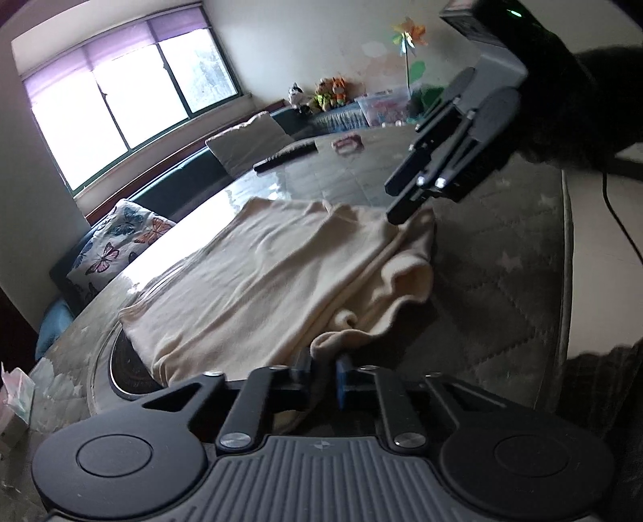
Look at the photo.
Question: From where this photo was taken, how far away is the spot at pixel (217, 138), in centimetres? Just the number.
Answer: 187.1

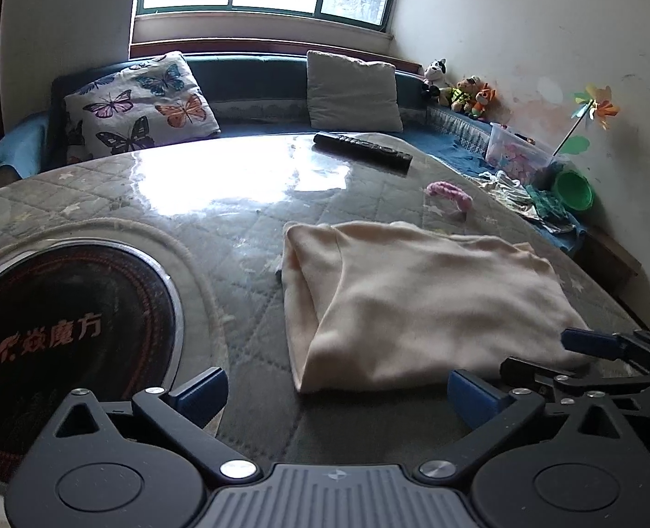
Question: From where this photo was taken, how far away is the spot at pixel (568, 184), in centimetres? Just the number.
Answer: 147.1

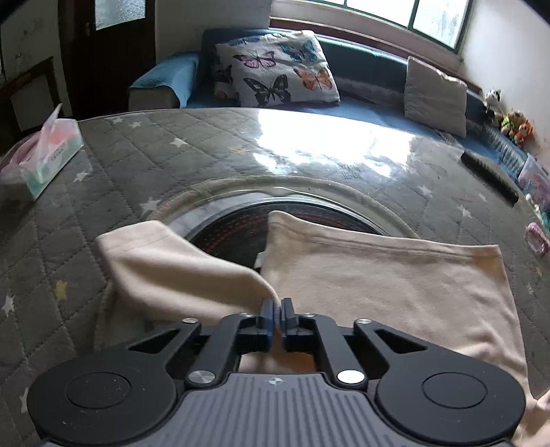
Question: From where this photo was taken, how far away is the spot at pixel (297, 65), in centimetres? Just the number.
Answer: 114.8

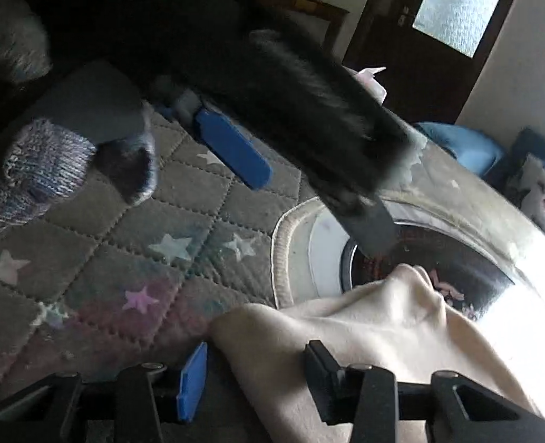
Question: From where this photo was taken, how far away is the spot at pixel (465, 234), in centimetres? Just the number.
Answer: 38.5

